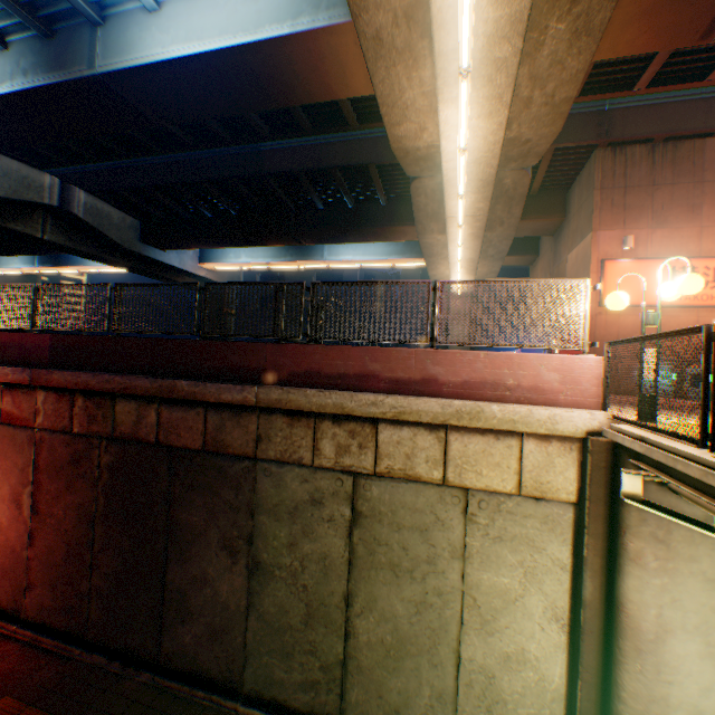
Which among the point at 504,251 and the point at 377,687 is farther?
the point at 504,251

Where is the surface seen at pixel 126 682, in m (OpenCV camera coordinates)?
(-4.77, 6.71, 7.39)

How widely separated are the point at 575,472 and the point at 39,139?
18.3 meters

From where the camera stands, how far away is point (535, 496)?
579 centimetres

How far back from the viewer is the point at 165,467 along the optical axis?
7711 mm

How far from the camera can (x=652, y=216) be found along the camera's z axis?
12414 millimetres

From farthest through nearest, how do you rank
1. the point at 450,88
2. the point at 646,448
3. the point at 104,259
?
the point at 104,259
the point at 450,88
the point at 646,448

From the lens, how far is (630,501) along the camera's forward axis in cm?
430

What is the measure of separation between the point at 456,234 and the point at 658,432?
1234 centimetres

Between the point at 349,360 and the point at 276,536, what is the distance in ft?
12.2

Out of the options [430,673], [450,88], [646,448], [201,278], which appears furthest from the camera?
[201,278]

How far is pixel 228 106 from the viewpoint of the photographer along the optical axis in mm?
10117

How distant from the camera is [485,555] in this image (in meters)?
5.95

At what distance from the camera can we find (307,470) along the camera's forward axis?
6.82 meters

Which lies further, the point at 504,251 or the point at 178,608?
the point at 504,251

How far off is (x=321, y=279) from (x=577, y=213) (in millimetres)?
31490

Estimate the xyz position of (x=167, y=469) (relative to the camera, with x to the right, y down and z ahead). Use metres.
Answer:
(-4.10, 2.42, 7.70)

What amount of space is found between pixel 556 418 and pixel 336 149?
585 inches

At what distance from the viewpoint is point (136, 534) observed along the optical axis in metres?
7.87

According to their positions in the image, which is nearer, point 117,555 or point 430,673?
point 430,673

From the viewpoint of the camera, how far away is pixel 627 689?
4766mm

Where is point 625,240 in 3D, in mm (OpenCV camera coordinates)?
(9180, -4005, 12266)

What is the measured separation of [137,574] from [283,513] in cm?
385
